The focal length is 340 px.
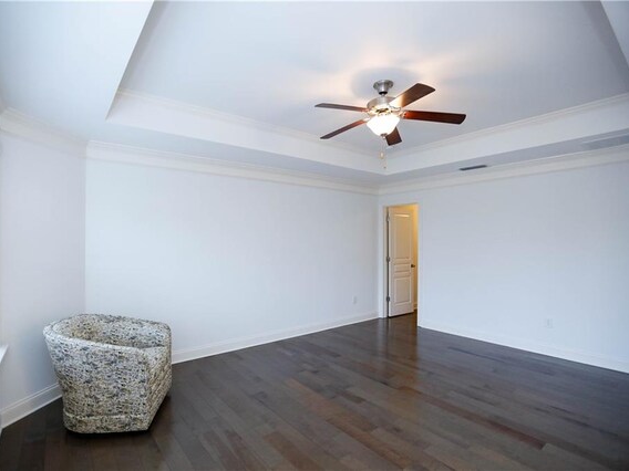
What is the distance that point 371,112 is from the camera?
274 cm

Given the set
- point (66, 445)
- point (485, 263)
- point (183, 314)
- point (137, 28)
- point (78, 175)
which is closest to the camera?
point (137, 28)

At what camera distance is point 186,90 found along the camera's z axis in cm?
294

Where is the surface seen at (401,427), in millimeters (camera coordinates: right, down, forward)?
(698, 1553, 2755)

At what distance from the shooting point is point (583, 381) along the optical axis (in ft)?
12.3

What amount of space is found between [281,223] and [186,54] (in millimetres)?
3017

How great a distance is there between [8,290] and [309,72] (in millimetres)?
3066

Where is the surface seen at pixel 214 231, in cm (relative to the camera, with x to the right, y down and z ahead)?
(-134, -5, 442)

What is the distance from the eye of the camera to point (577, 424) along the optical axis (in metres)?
2.87

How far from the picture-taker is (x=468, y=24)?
7.15 feet

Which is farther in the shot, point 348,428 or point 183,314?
point 183,314

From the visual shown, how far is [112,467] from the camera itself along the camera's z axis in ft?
7.14

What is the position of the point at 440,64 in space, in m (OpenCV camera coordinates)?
(0.96, -1.32, 2.64)

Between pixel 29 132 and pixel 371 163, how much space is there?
4.14 m

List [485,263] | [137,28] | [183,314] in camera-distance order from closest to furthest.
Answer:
1. [137,28]
2. [183,314]
3. [485,263]

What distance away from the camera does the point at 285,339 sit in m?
5.07

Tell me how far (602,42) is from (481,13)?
1.01 metres

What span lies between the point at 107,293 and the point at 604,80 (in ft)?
16.8

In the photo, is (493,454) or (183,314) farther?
(183,314)

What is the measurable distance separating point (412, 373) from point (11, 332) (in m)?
3.92

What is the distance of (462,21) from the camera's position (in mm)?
2144

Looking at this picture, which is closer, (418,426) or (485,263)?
(418,426)

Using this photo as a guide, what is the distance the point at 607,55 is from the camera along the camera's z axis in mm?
2559
